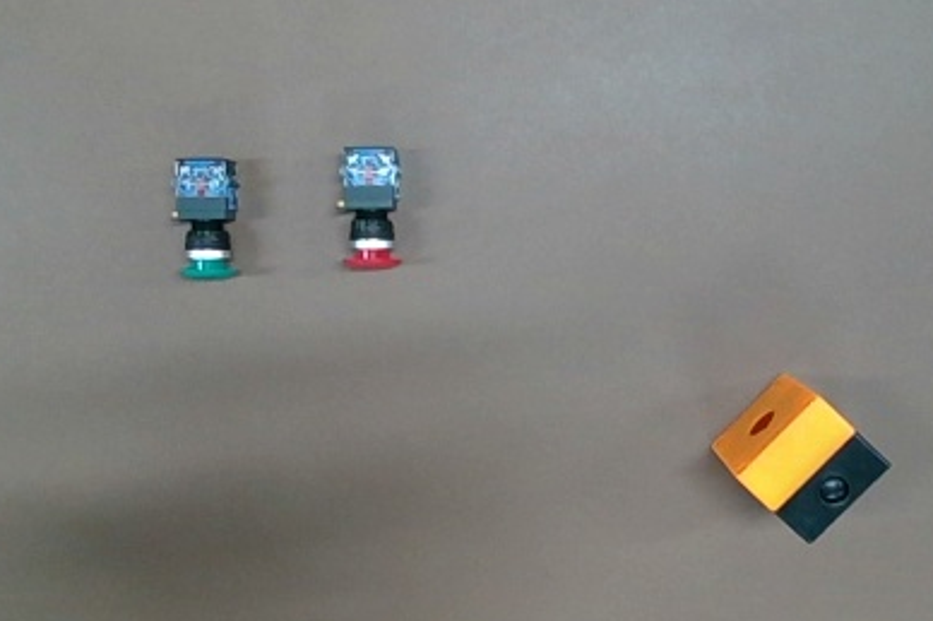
How wide is the block at pixel column 797, row 456, for grasping purposes?
A: 9 cm
B: 3 cm
C: 16 cm
D: 5 cm
Answer:
A
